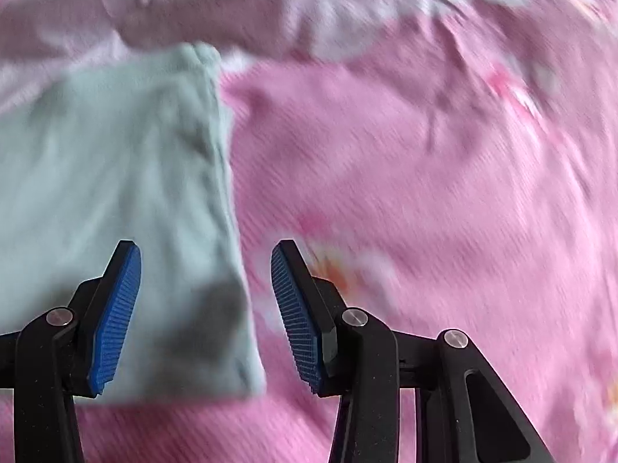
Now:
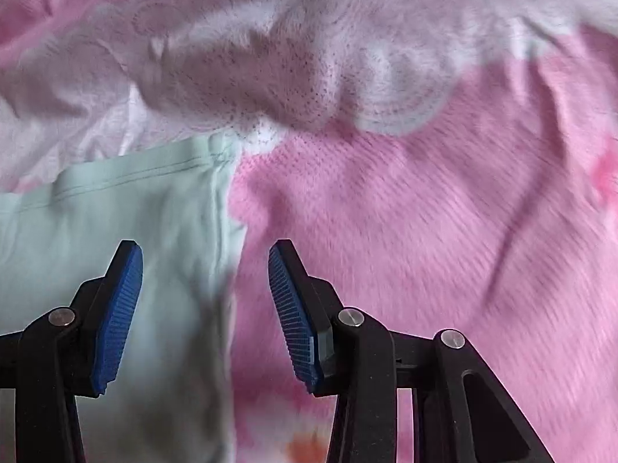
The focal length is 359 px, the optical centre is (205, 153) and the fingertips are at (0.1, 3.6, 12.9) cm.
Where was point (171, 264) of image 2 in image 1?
[168, 139]
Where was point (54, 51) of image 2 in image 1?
out of view
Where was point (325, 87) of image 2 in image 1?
[288, 24]
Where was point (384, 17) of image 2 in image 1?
out of view
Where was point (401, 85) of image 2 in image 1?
[343, 27]
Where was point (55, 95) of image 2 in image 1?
[38, 36]
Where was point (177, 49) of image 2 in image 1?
out of view
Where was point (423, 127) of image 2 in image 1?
[359, 54]
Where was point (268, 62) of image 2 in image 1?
[246, 4]
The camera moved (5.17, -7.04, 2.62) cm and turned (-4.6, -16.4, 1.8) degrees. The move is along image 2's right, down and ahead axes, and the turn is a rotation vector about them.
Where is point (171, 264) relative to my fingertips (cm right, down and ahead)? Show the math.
Same point in image 1: (168, 139)
Lens distortion: small
With the camera's turn undone = (168, 139) rotated by (4.6, 16.4, -1.8) degrees = (271, 109)
Shift in y = 109 - 264 = -155 px
Pixels from centre = 109 - 153 = -44 px
Depth = (focal length * move down - pixels from centre * move ahead) / shift = (359 * (-7.04) - (-44) * 2.62) / (-155) = (-2527.36 - (-115.28)) / (-155) = -2412.08 / (-155) = 15.6 cm
Right of the camera: about -1.5 cm
Down from the camera: about 5.0 cm
From the fingertips = (right, down, depth) - fingertips = (-1.5, 5.0, 15.6) - (0.1, 3.6, 12.9) = (-1.6, 1.4, 2.7) cm
Is that point where the fingertips would close? no
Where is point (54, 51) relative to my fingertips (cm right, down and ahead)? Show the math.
Same point in image 1: out of view, so can't triangulate
Depth: about 25.2 cm
Right of the camera: about -11.6 cm
Down from the camera: about -7.9 cm
From the fingertips = (right, down, depth) - fingertips = (-11.6, -7.9, 25.2) - (0.1, 3.6, 12.9) = (-11.7, -11.5, 12.3) cm
Is that point where the fingertips would close? no
